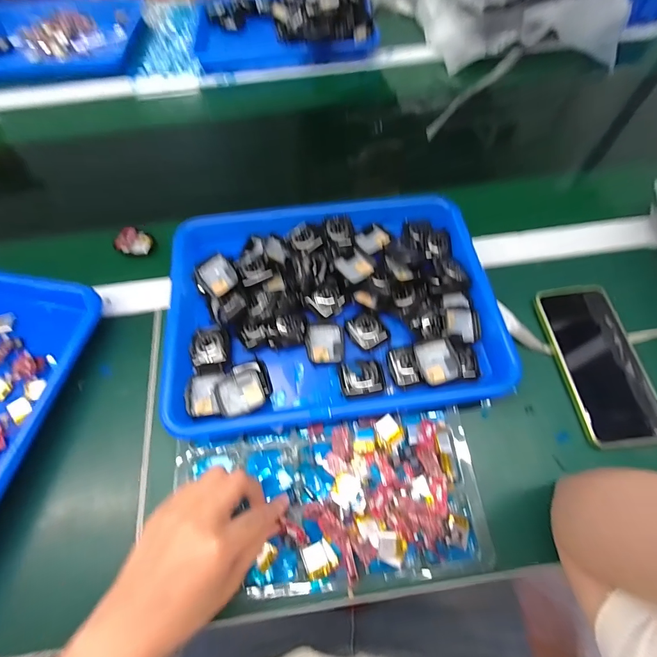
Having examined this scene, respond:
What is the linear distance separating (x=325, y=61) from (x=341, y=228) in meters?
0.395

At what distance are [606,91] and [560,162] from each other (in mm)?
161

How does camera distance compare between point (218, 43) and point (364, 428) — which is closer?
point (364, 428)

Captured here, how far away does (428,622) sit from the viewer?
431mm

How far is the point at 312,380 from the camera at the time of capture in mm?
359

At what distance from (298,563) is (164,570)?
0.349ft

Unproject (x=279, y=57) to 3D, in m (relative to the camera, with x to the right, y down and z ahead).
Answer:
(-0.085, -0.466, 0.618)

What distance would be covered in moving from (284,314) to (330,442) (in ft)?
0.420

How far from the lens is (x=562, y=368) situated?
14.18 inches

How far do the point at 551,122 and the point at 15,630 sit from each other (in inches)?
45.75

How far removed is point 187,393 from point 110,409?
87mm

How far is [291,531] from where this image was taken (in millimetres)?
311

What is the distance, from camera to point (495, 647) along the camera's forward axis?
41.0 centimetres

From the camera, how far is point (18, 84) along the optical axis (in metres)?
0.647

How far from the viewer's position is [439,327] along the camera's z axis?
35.6 centimetres

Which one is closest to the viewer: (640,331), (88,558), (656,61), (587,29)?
(88,558)

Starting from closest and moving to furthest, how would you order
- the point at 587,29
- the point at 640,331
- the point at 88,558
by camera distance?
the point at 88,558, the point at 640,331, the point at 587,29

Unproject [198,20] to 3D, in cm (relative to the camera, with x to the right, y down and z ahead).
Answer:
(-23.9, -56.5, 65.9)

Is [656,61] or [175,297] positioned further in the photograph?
[656,61]

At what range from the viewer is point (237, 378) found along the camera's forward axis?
0.341 metres

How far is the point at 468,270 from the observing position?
1.269ft

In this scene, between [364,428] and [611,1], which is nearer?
[364,428]

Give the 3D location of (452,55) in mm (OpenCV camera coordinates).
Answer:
(202, -444, 584)
